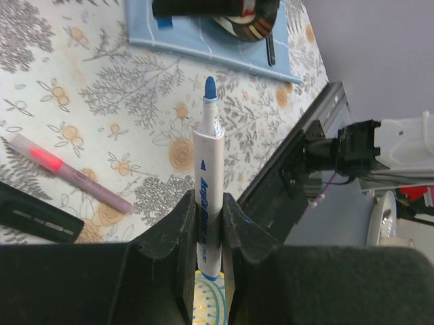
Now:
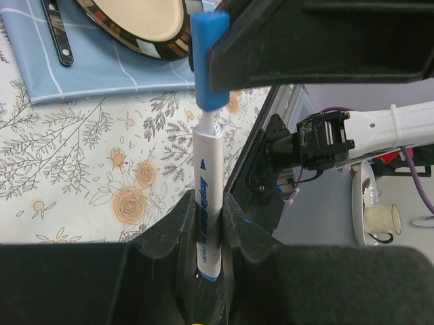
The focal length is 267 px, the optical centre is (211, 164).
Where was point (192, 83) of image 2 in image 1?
[256, 67]
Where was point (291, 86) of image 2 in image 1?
[336, 99]
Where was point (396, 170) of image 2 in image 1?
[416, 216]
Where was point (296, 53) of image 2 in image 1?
moved
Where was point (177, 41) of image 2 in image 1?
[250, 27]
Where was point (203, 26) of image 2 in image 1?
moved
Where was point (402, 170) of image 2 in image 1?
[423, 217]
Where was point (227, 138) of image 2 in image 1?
[272, 127]
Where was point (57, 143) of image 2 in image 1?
[139, 82]
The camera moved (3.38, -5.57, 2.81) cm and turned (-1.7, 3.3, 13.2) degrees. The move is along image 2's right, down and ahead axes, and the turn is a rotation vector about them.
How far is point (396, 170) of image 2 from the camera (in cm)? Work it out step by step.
Same point in image 1: (416, 216)
Lens distortion: small
Without the rotation = (416, 216) rotated by (1.7, -3.3, -13.2) degrees = (397, 162)
Shift in y = 162 - 170 = -8 px, too small to triangulate
Depth by eye: about 171.9 cm
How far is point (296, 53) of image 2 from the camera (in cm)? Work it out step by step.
Same point in image 1: it moved, so can't triangulate
Depth by eye: about 8.6 cm
